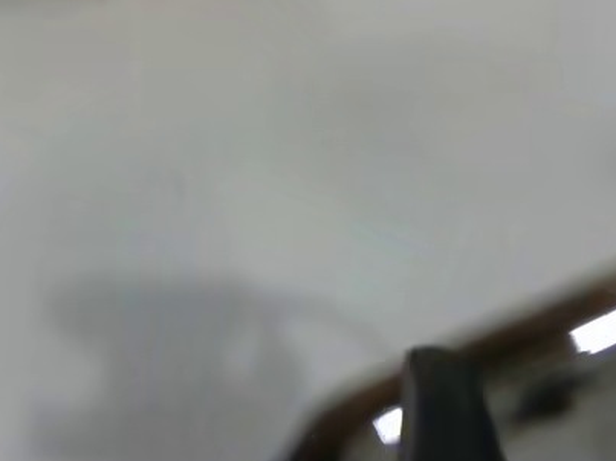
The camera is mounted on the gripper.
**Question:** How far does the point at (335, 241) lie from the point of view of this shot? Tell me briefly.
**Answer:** Close to 489 mm.

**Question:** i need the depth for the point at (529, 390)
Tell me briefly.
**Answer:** It's roughly 498 mm from the lens.

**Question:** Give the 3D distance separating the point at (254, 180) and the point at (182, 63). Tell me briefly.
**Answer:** Approximately 73 mm.

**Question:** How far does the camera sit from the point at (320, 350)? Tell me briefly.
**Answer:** 486 mm or so.

